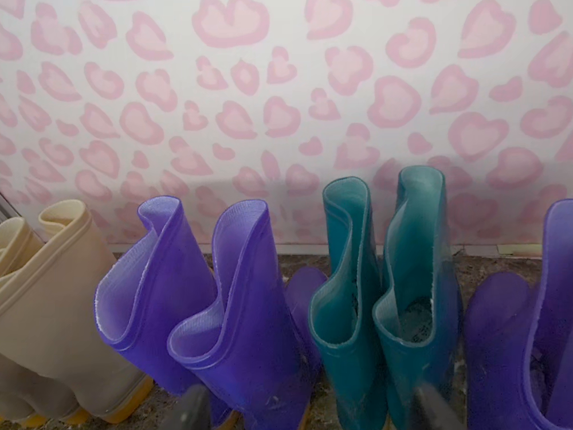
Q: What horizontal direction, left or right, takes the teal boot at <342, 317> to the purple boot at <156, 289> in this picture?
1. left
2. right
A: 1
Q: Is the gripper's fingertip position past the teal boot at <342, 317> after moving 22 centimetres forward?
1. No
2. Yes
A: 2
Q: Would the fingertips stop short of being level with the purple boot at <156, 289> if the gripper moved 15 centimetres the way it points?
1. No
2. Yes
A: 2
